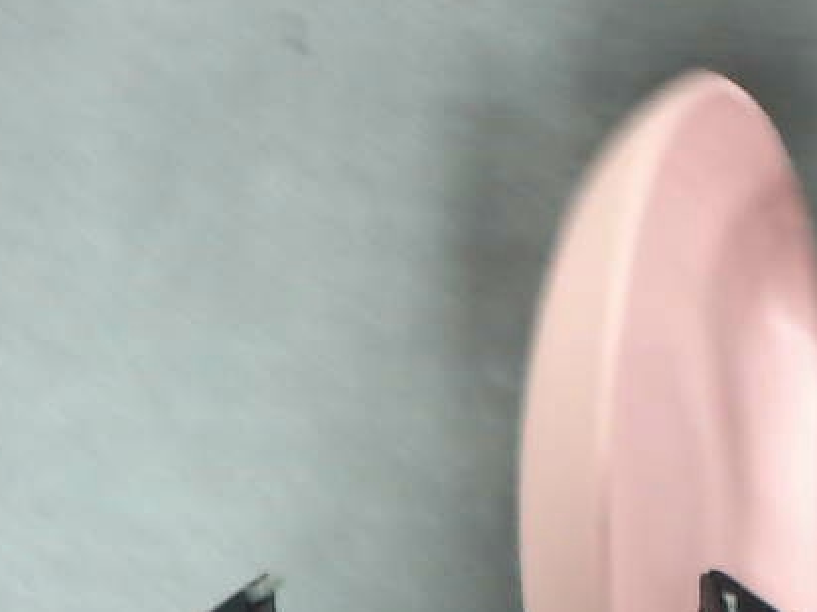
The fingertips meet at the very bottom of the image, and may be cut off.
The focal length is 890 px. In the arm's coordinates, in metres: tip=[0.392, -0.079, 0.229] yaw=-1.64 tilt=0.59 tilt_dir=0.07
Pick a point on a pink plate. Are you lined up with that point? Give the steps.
Pink plate: at (679, 457)
Spot straight below the gripper: (516, 600)
Error right in the picture ≈ 0.039 m
Error up in the picture ≈ 0.038 m
Picture right, in the arm's axes = (cos(yaw), sin(yaw)) = (cos(-1.64), sin(-1.64)) = (-0.069, -0.998)
Picture up, in the arm's axes = (-sin(yaw), cos(yaw)) = (0.998, -0.069)
Move = error right * picture right + error up * picture up = 0.039 * (-0.069, -0.998) + 0.038 * (0.998, -0.069) = (0.035, -0.042) m
New position = tip + move = (0.392, -0.079) + (0.035, -0.042) = (0.427, -0.121) m
Distance to move = sqrt(0.035^2 + (-0.042)^2) = 0.055 m
Lined up (within 0.02 m)? 0.055 >= 0.02, so no
